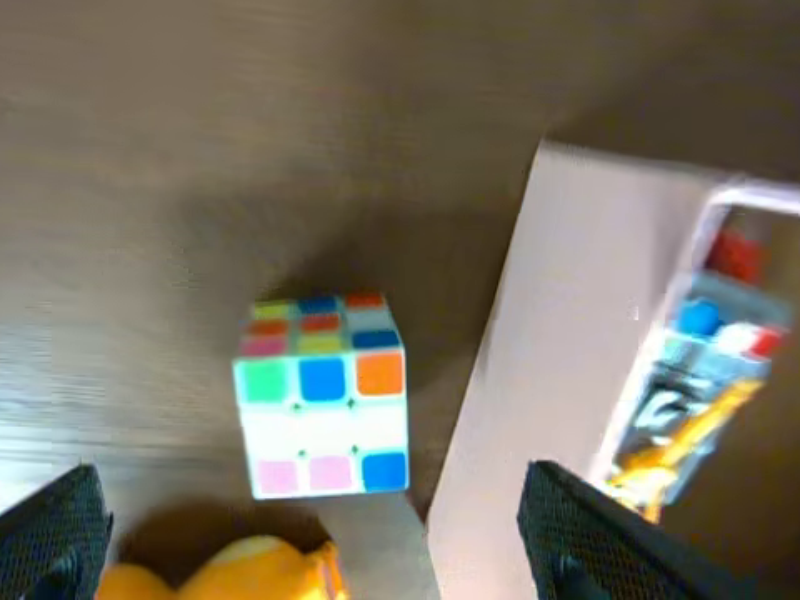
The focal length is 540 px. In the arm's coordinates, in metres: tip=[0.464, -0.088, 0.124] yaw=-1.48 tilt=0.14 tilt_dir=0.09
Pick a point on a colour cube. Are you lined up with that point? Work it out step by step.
Colour cube: pixel (322, 400)
Where the gripper would land: (319, 281)
Gap right in the image ≈ 0.001 m
Gap up in the image ≈ -0.023 m
Image right, in the arm's axes = (cos(yaw), sin(yaw)) = (cos(-1.48), sin(-1.48)) = (0.091, -0.996)
Image up, in the arm's axes = (-sin(yaw), cos(yaw)) = (0.996, 0.091)
Move = gap right × image right + gap up × image up = 0.001 × (0.091, -0.996) + (-0.023) × (0.996, 0.091) = (-0.023, -0.003) m
Goal = tip + move = (0.464, -0.088) + (-0.023, -0.003) = (0.441, -0.091) m
Length of the move = √((-0.023)² + (-0.003)²) = 0.023 m
Lined up (within 0.02 m)? 0.023 ≥ 0.02, so no
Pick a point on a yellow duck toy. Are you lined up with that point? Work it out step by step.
Yellow duck toy: pixel (217, 574)
Where the gripper would land: (319, 281)
Gap right in the image ≈ -0.044 m
Gap up in the image ≈ -0.126 m
Image right, in the arm's axes = (cos(yaw), sin(yaw)) = (cos(-1.48), sin(-1.48)) = (0.091, -0.996)
Image up, in the arm's axes = (-sin(yaw), cos(yaw)) = (0.996, 0.091)
Move = gap right × image right + gap up × image up = -0.044 × (0.091, -0.996) + (-0.126) × (0.996, 0.091) = (-0.130, 0.032) m
Goal = tip + move = (0.464, -0.088) + (-0.130, 0.032) = (0.334, -0.056) m
Length of the move = √((-0.130)² + 0.032²) = 0.134 m
Lined up (within 0.02 m)? 0.134 ≥ 0.02, so no
